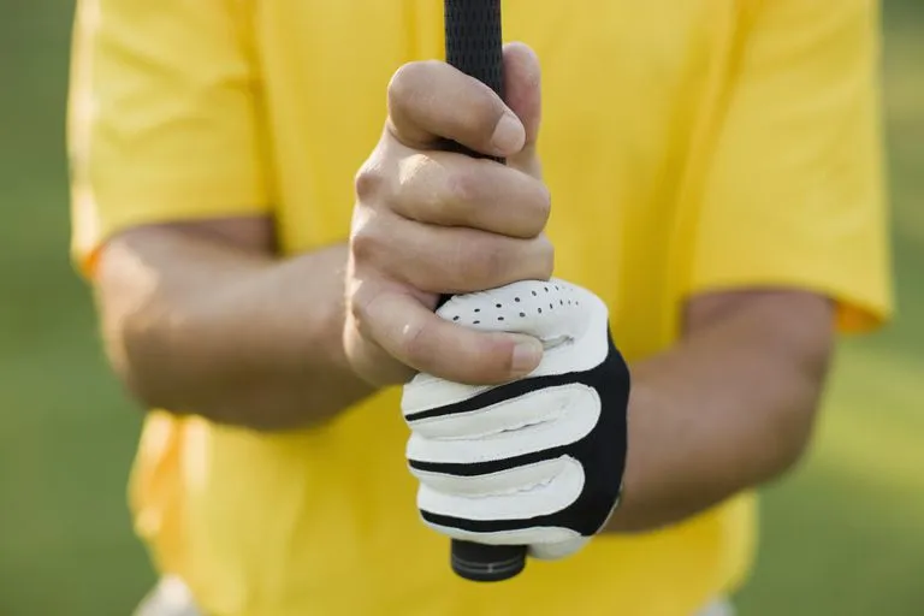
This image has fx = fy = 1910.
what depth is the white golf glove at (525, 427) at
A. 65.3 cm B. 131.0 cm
A.
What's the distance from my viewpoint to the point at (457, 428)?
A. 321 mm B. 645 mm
B.
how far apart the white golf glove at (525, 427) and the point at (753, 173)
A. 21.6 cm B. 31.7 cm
A.
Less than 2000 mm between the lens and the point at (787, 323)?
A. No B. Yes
B.
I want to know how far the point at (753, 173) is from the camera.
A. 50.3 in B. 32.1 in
B.
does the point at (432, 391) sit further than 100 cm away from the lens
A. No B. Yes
A.
